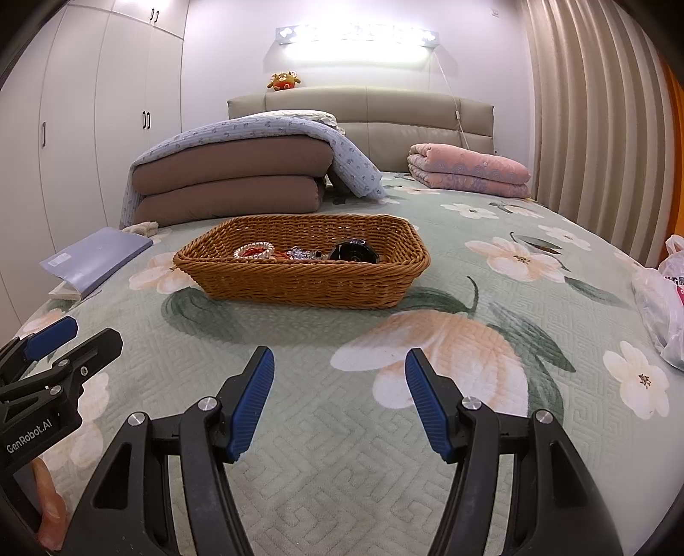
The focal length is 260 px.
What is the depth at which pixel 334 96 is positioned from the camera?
1.406 meters

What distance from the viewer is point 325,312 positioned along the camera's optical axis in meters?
0.284

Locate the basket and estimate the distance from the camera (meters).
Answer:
[302, 274], 0.242 meters

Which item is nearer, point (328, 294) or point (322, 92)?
point (328, 294)

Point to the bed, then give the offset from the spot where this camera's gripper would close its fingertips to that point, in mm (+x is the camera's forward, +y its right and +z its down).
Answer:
[356,456], offset (13, 9, 74)

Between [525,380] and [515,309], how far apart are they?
0.122 m

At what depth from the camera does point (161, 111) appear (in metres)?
1.291

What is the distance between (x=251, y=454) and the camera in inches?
5.50

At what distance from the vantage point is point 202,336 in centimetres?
24.2

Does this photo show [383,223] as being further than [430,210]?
No

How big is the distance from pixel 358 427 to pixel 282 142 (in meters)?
0.686

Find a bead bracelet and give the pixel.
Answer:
(252, 250)

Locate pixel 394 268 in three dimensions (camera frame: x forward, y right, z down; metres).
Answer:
(0.235, 0.049, -0.015)

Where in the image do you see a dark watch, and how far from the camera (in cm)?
(354, 251), 30.7 cm

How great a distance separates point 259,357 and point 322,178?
2.586 feet

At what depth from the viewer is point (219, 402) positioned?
7.1 centimetres

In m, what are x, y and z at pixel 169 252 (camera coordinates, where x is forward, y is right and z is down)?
(0.467, -0.365, -0.069)

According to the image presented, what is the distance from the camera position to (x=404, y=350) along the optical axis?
0.226 meters

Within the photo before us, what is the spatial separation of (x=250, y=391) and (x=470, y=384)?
0.587ft

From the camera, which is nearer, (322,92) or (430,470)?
(430,470)

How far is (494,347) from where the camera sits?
223mm
